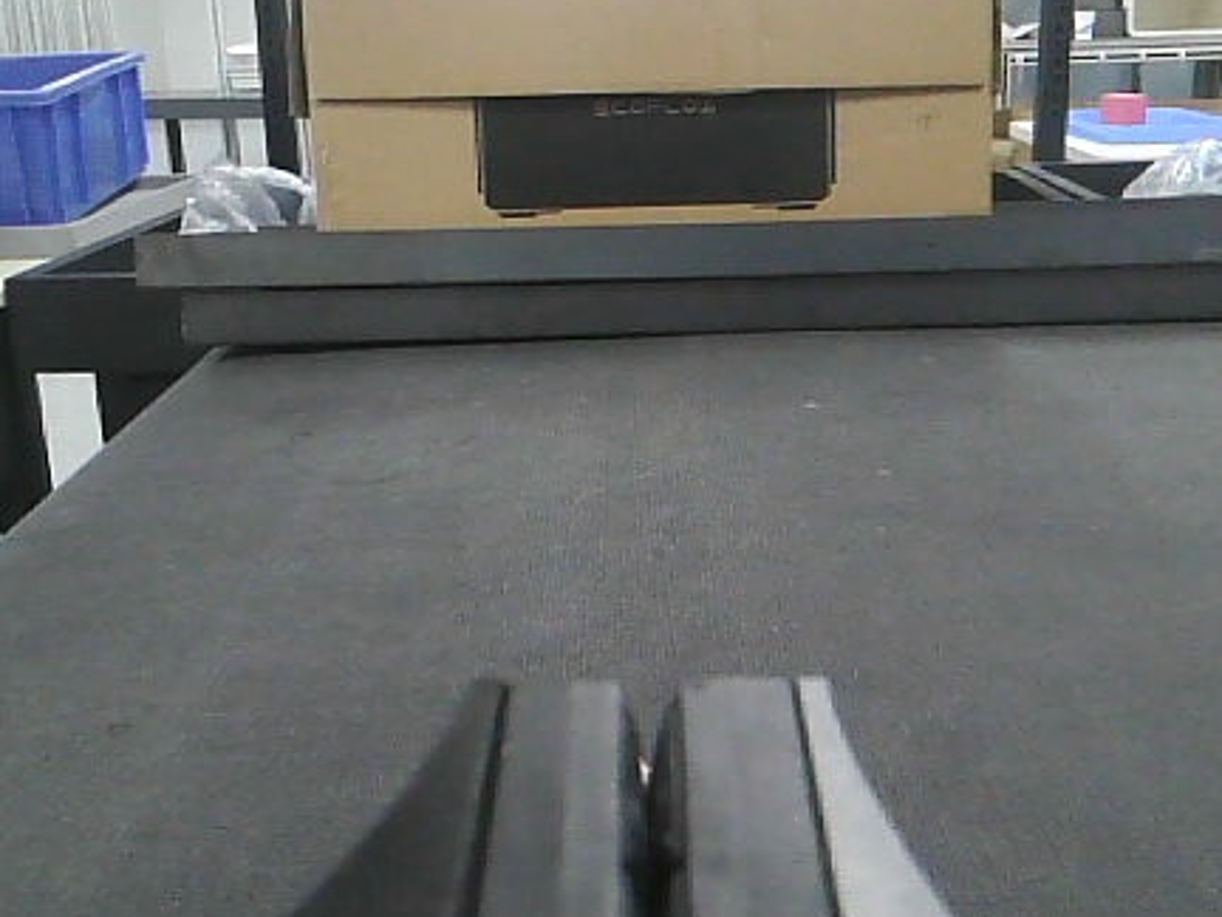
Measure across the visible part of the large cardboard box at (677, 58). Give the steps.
True size ≈ 49.8 cm
Edge pixels: (307, 68), (991, 50)
Apparent size = √((991 - 307)² + (68 - 50)²) = 684 px
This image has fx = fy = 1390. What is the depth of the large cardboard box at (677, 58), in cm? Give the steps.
Distance = focal length × true size / apparent size = 1390 × 49.8 / 684 = 101.2 cm
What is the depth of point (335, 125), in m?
1.031
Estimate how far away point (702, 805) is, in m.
0.091
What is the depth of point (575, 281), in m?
0.913
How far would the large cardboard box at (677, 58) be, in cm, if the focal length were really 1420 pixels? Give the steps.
Distance = focal length × true size / apparent size = 1420 × 49.8 / 684 = 103.4 cm
